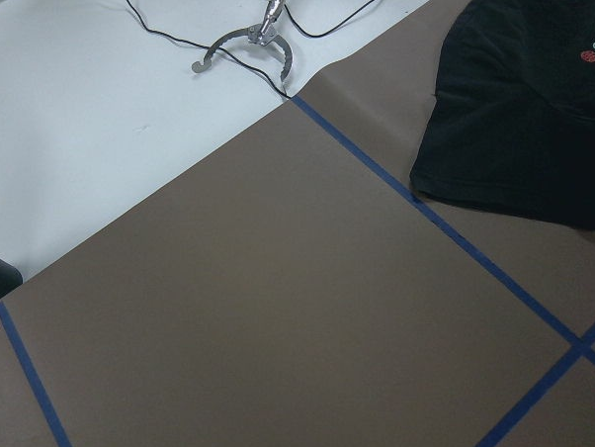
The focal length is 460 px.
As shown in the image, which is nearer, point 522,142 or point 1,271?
point 522,142

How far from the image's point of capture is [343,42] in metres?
0.753

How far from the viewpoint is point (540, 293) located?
42.8 centimetres

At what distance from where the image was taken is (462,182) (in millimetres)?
487

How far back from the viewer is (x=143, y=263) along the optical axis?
48.6 centimetres

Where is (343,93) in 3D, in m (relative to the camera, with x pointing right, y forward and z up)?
(0.056, 0.562, 0.159)

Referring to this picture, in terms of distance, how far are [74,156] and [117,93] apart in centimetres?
13.1

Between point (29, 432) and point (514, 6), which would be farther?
point (514, 6)

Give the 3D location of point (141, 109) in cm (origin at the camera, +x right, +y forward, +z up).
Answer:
(-24.7, 72.7, 18.1)

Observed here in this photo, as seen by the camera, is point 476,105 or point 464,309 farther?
point 476,105

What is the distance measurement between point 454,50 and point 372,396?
1.386 feet

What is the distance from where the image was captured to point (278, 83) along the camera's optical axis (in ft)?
2.374

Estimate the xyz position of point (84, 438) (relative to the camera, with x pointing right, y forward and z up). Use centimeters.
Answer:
(-19.2, 41.1, -19.4)

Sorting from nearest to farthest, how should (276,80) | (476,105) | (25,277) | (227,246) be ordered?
(227,246) → (476,105) → (25,277) → (276,80)

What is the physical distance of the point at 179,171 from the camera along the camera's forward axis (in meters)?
0.663

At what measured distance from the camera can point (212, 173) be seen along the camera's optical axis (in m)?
0.529

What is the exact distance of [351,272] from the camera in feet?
1.499

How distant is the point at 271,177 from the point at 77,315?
249 mm

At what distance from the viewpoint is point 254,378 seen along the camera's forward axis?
42.0cm

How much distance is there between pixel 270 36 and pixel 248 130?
0.267 meters

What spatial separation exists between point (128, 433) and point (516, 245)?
1.323 feet

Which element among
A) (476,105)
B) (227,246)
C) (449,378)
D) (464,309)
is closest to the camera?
(449,378)

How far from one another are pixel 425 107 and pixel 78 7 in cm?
70.7
